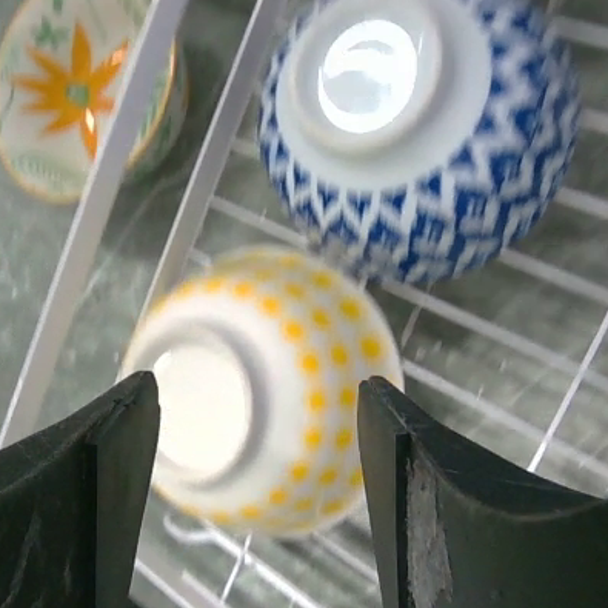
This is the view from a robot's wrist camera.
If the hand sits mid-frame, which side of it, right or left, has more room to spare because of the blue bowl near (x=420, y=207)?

Left.

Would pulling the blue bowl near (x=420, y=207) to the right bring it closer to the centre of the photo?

No.

